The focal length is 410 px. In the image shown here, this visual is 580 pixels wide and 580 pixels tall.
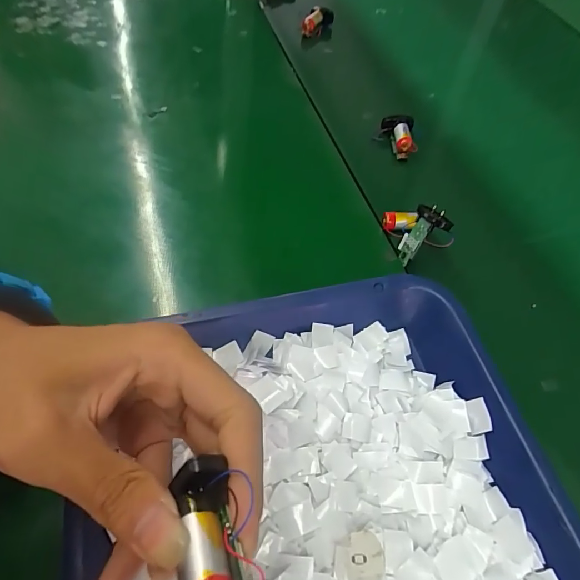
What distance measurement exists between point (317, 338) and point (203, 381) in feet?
0.449

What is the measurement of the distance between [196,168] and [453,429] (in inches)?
29.15

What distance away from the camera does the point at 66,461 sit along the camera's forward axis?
0.413 feet

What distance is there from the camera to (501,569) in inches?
8.47

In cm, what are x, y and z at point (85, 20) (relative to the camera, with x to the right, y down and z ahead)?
(-26.3, -34.7, 52.3)

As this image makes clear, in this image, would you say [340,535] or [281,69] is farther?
[281,69]

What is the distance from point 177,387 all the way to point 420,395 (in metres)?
0.172

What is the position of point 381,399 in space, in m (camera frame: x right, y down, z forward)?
(0.058, 0.070, 0.258)

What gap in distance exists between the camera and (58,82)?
0.441 metres

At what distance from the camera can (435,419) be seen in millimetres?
250

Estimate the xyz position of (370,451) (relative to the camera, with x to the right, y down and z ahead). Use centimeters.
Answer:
(4.8, 9.5, 24.0)

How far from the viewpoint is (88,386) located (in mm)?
148

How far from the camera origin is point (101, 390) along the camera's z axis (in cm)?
14.9

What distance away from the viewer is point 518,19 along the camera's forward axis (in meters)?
0.644

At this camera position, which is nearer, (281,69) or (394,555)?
(394,555)

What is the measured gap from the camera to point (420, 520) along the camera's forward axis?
8.89 inches

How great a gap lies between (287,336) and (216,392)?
0.421ft

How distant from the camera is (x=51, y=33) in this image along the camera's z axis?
505mm

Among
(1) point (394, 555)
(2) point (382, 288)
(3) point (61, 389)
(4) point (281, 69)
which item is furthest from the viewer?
(4) point (281, 69)

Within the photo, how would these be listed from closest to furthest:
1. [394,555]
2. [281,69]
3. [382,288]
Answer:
[394,555] → [382,288] → [281,69]

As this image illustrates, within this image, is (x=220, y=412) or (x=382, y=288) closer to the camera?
(x=220, y=412)

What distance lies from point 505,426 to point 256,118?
57.6 cm

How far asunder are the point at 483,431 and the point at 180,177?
779mm
